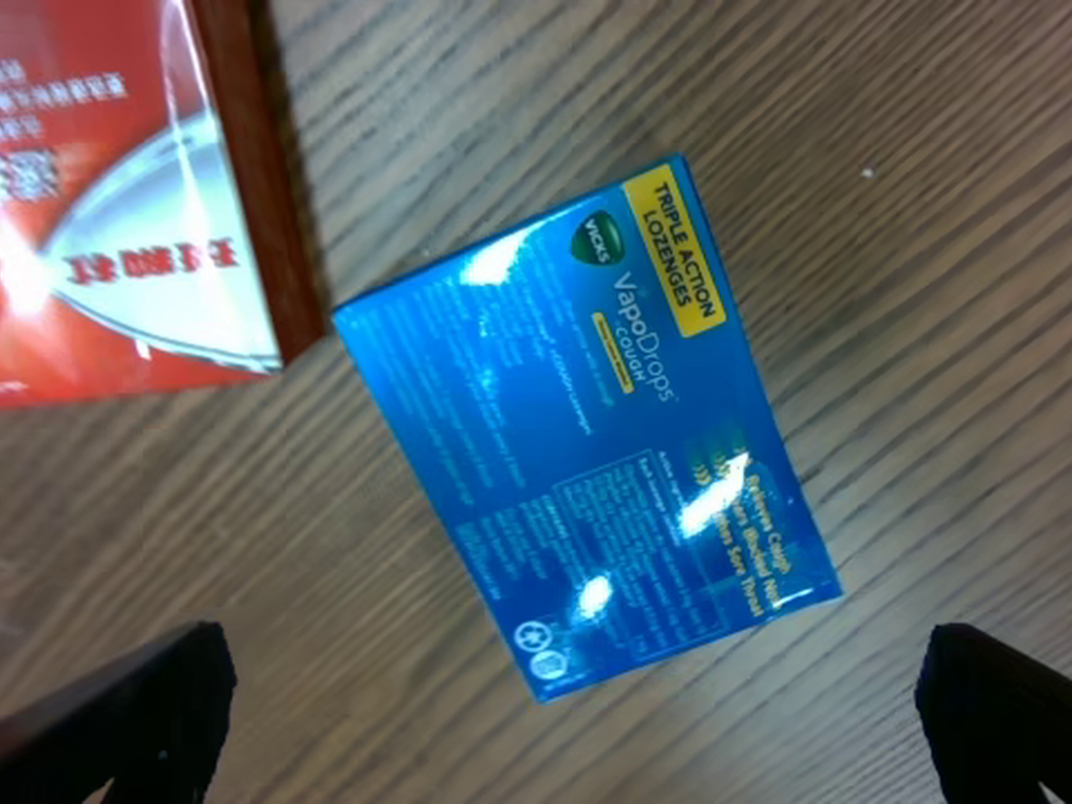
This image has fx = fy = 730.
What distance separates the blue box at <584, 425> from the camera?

16 cm

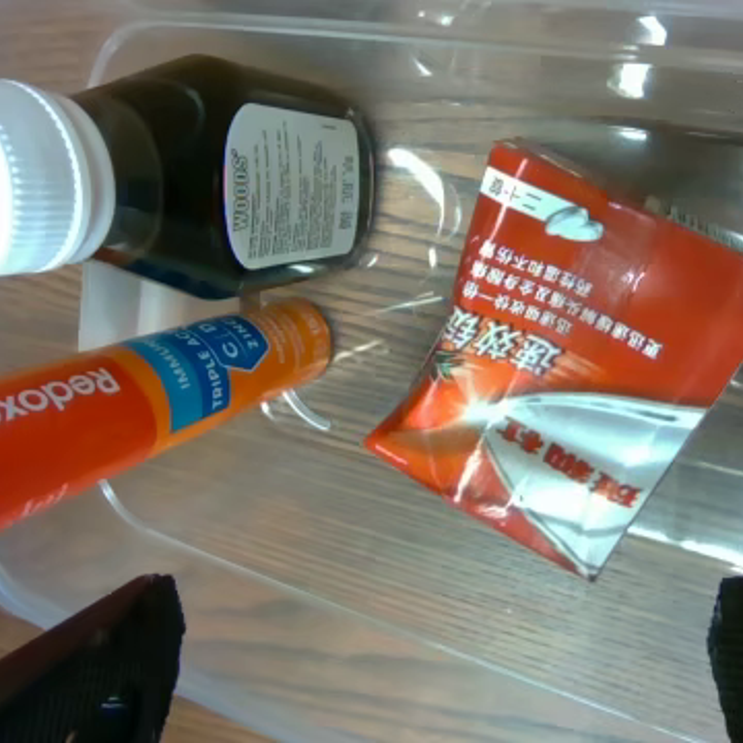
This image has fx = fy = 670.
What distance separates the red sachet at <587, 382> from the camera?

15 cm

